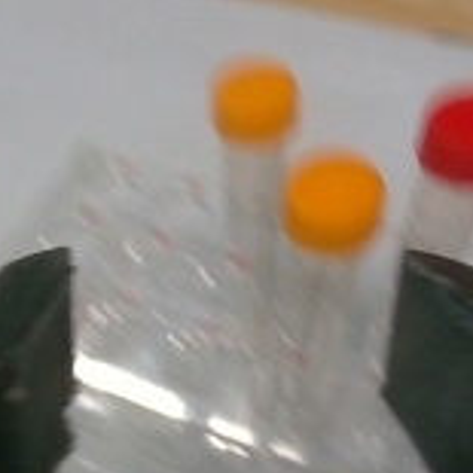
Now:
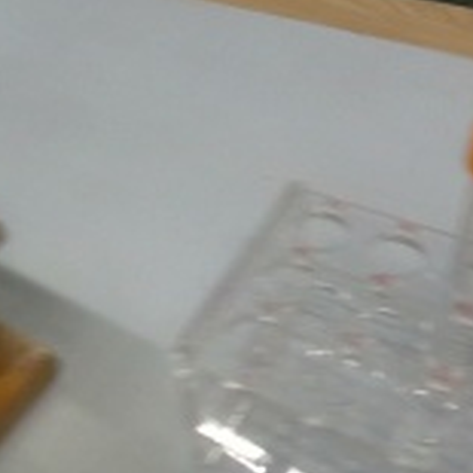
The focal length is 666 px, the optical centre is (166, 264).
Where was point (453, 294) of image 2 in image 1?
[229, 246]
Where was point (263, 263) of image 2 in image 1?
[50, 230]
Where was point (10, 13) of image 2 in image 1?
out of view
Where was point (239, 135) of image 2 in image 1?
[76, 100]
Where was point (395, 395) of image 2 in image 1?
[165, 348]
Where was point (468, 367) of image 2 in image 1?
[235, 315]
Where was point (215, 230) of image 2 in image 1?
[48, 197]
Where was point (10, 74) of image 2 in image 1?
out of view
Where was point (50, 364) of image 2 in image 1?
out of view
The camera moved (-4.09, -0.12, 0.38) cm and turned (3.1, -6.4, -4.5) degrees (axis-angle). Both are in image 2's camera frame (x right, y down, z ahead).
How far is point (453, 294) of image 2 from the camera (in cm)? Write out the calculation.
In image 1: (229, 246)
Lens distortion: small
Corrected for the turn = (229, 246) rotated by (-3.1, 6.4, 4.5) degrees = (305, 290)
Shift in x = 305 - 453 = -148 px
Pixels from centre = 305 - 166 = 139 px
Depth = (focal length · move right - pixels from centre · move ahead) / shift = (666 · (-4.09) - 139 · 0.38) / (-148) = (-2723.94 - 52.82) / (-148) = -2776.76 / (-148) = 18.8 cm
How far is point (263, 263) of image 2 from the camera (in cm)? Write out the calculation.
In image 1: (50, 230)
Lens distortion: small
Corrected for the turn = (50, 230) rotated by (-3.1, 6.4, 4.5) degrees = (127, 260)
Shift in x = 127 - 263 = -136 px
Pixels from centre = 127 - 166 = -39 px
Depth = (focal length · move right - pixels from centre · move ahead) / shift = (666 · (-4.09) - (-39) · 0.38) / (-136) = (-2723.94 - (-14.82)) / (-136) = -2709.12 / (-136) = 19.9 cm
